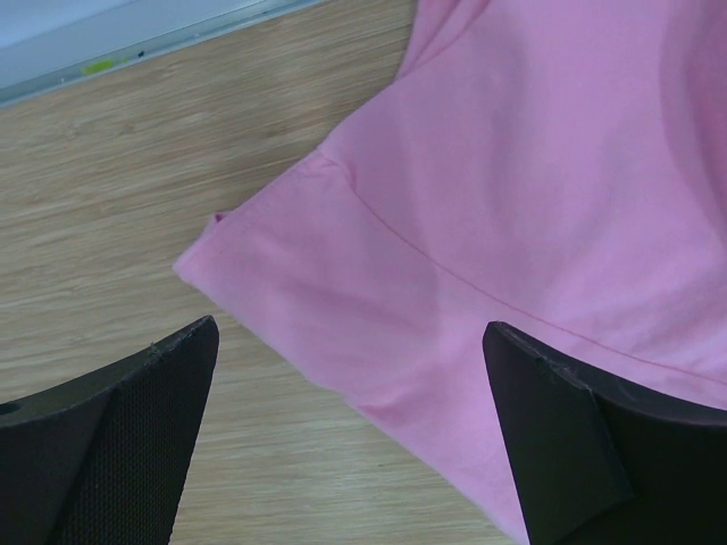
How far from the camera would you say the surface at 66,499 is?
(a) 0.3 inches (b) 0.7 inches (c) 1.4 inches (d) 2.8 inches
(d) 2.8 inches
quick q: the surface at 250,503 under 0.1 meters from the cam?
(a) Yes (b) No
(b) No
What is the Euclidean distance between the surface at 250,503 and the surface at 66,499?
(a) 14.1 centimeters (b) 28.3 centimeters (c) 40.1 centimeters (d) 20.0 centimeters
(d) 20.0 centimeters
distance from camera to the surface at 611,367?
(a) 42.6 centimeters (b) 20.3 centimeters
(b) 20.3 centimeters
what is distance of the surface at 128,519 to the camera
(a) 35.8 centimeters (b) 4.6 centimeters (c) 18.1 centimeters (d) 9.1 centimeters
(d) 9.1 centimeters
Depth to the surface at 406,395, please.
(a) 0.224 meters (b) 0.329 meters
(a) 0.224 meters
